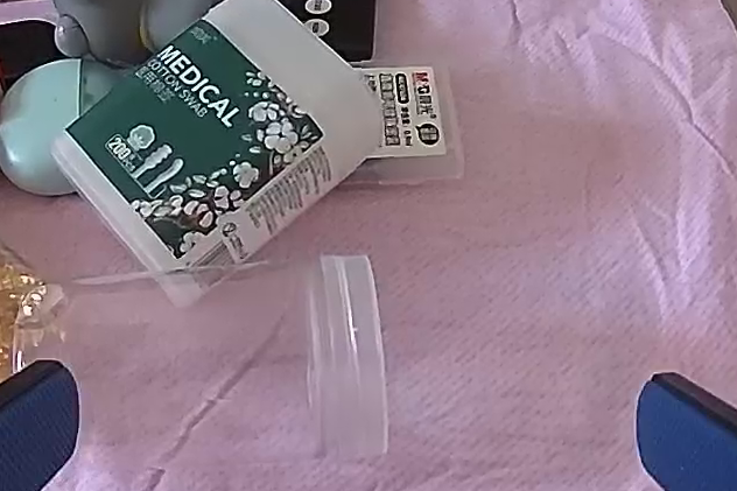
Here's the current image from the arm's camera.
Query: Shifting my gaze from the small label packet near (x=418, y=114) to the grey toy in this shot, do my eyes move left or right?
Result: Left.
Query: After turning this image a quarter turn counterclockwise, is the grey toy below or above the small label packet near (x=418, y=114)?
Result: Below.
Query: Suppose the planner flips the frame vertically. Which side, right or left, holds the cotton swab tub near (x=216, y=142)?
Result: Left.
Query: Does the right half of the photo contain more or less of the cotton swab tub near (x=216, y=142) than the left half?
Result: Less.
